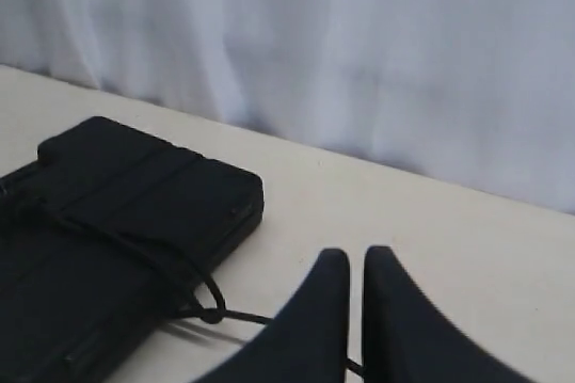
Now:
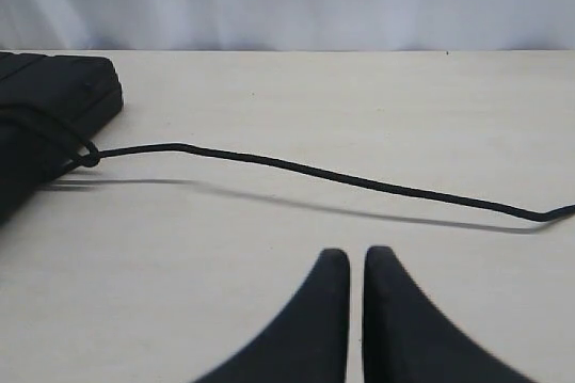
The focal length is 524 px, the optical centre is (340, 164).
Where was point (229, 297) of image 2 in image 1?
out of view
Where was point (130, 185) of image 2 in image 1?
hidden
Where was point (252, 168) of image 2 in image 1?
hidden
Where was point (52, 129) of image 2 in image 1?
[187, 272]
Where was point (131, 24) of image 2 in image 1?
[288, 113]
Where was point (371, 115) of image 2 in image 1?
[528, 315]
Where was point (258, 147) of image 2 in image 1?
hidden
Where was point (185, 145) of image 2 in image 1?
hidden
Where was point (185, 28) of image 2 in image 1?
[339, 130]
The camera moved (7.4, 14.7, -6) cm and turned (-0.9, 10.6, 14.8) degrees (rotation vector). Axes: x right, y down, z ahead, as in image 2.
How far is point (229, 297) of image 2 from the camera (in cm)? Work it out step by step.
In image 1: out of view, so can't triangulate
Estimated depth ≈ 35.7 cm
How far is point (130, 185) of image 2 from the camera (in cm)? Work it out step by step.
In image 1: hidden, so can't triangulate
Estimated depth ≈ 46.7 cm
